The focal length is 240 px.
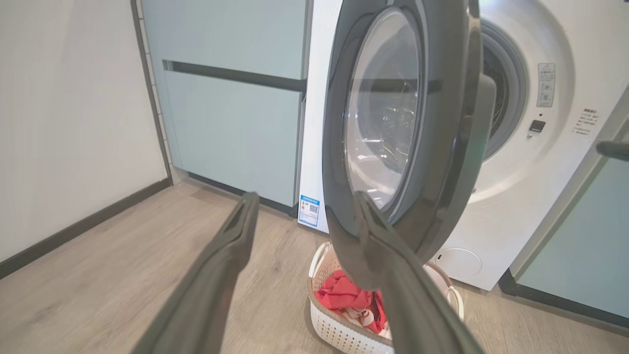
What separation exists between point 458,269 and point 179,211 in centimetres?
94.2

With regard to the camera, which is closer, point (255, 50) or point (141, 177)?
point (255, 50)

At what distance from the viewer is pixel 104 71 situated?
0.710 meters

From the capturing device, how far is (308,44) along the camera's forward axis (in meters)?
0.566

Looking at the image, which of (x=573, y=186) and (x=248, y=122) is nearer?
(x=573, y=186)

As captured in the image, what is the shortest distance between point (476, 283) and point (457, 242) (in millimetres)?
151

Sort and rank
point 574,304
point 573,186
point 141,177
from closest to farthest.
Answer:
point 573,186 < point 574,304 < point 141,177

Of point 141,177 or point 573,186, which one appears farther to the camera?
point 141,177

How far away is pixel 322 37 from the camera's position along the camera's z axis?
1.777 feet

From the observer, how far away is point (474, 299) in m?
0.664

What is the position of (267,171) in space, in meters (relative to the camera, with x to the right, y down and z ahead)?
(-0.151, 0.001, 0.805)

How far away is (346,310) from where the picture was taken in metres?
0.516

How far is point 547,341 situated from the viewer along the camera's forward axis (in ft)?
1.855

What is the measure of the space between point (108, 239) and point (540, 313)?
1.309m

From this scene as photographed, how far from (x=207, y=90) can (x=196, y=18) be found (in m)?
0.198

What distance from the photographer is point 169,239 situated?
30.52 inches

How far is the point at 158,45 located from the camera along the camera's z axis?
75.2cm

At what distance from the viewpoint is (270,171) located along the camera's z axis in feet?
2.621

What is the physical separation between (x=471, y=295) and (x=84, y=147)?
4.044ft

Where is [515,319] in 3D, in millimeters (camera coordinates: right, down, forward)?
(538, 395, 617)

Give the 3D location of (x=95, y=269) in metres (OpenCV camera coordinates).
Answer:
(-0.614, 0.276, 0.657)

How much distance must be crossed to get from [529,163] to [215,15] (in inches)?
32.25

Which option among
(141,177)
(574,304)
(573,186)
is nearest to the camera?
(573,186)
